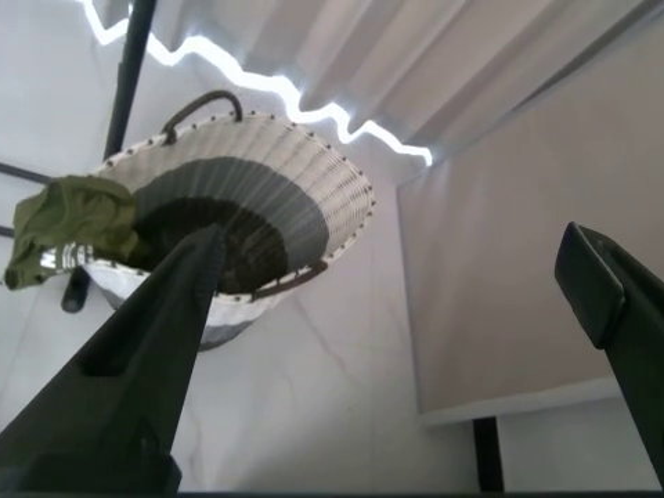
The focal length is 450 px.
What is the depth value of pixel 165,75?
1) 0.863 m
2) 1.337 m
2
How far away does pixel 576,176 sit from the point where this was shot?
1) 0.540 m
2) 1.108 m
2
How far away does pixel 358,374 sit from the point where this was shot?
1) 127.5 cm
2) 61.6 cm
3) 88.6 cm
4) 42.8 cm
1
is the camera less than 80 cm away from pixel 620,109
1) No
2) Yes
1
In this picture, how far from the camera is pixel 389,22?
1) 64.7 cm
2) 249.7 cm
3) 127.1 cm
3
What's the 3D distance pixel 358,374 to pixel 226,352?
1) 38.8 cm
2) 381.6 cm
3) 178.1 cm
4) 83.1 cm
1
